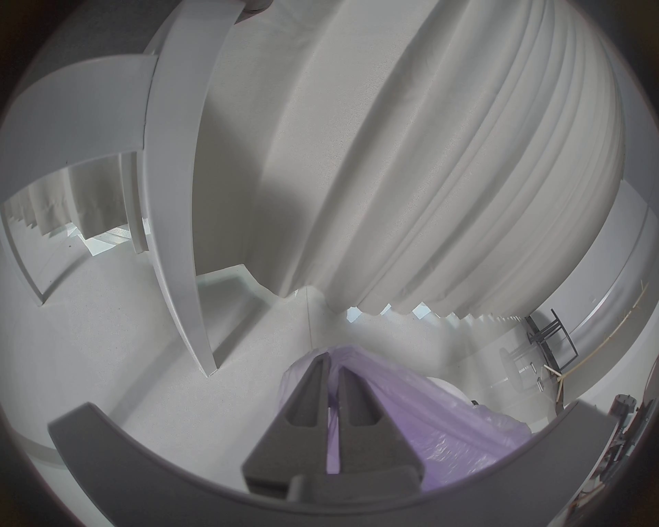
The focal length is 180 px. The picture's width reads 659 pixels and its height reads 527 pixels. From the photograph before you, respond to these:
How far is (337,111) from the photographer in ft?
0.67

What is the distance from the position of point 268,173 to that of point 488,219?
1.697 feet

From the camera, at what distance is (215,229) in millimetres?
316

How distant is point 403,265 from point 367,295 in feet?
0.43

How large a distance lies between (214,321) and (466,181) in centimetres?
58.3

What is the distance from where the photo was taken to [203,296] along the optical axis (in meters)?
0.36

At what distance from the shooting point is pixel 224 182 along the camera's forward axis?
0.26 meters

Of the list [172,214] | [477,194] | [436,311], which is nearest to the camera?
[172,214]

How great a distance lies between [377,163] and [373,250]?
16.9 centimetres

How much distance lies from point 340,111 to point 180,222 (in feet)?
0.82

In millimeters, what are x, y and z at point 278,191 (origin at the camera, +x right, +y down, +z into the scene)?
(-91, -133, 305)

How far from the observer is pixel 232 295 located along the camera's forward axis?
40.3 cm

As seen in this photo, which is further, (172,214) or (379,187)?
(379,187)

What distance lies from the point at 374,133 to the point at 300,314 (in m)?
0.43

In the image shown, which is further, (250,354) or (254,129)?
(250,354)

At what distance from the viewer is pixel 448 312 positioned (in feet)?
2.10

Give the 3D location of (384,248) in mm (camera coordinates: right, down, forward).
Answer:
(111, -32, 348)

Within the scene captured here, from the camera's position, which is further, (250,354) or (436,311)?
(436,311)

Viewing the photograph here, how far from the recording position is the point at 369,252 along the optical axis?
0.36m

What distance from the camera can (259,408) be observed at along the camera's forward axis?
10.05 inches

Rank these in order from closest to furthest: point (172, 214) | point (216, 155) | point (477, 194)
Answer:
point (172, 214)
point (216, 155)
point (477, 194)

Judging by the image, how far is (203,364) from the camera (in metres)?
0.21

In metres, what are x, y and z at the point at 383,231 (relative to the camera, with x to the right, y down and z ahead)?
(0.105, -0.063, 0.329)
